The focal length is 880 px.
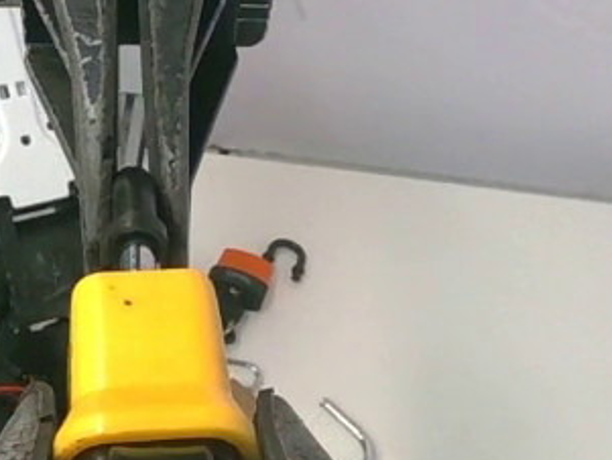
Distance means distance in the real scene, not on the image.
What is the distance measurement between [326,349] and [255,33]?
1.497 ft

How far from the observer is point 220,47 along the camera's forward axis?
214 mm

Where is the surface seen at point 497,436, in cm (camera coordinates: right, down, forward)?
(13.2, 14.7, 63.4)

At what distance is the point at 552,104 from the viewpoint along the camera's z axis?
33.59 inches

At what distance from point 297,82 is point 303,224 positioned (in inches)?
5.97

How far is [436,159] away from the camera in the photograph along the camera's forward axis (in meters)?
0.893

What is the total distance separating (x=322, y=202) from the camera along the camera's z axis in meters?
0.774

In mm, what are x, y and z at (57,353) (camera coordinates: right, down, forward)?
(-161, 79, 549)

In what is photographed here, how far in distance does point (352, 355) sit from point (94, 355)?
0.548m

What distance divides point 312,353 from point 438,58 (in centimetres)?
31.0

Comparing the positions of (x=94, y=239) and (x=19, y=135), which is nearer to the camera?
(x=94, y=239)

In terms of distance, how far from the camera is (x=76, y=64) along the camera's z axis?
0.538 ft

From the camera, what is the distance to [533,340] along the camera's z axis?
709 millimetres

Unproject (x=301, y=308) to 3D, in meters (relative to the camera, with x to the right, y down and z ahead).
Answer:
(-0.005, 0.061, 0.681)

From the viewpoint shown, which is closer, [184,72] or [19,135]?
[184,72]

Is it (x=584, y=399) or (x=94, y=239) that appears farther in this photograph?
(x=584, y=399)

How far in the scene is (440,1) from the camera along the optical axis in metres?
0.777

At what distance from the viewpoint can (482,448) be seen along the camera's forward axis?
0.623m

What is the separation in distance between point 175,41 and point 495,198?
68.5 centimetres

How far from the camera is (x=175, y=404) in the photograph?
0.114 metres

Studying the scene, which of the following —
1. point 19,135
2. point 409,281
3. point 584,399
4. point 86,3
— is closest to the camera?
point 86,3

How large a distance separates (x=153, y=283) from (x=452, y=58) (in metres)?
0.717

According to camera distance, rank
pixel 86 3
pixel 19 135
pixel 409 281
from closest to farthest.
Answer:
pixel 86 3 → pixel 19 135 → pixel 409 281
